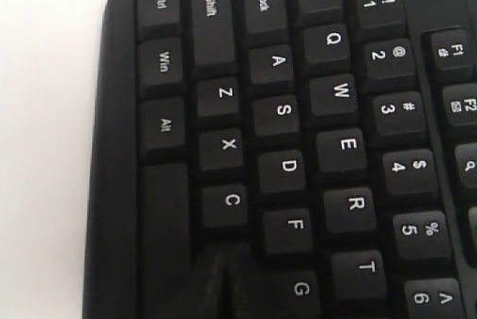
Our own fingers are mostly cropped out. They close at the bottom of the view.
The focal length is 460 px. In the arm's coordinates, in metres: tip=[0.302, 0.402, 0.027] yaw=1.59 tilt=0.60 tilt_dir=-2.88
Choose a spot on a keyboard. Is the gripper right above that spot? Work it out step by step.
Keyboard: at (323, 120)
Spot straight below the gripper: (233, 309)
Offset right in the picture: about 0.028 m
Offset up in the picture: about 0.059 m
Picture right, in the arm's axes = (cos(yaw), sin(yaw)) = (cos(1.59), sin(1.59)) = (-0.019, 1.000)
Picture up, in the arm's axes = (-sin(yaw), cos(yaw)) = (-1.000, -0.019)
Move = offset right * picture right + offset up * picture up = 0.028 * (-0.019, 1.000) + 0.059 * (-1.000, -0.019) = (-0.060, 0.027) m
New position = tip + move = (0.302, 0.402) + (-0.060, 0.027) = (0.242, 0.429) m
Length of the move = sqrt((-0.060)^2 + 0.027^2) = 0.066 m
Lined up (within 0.02 m)? 0.066 >= 0.02, so no
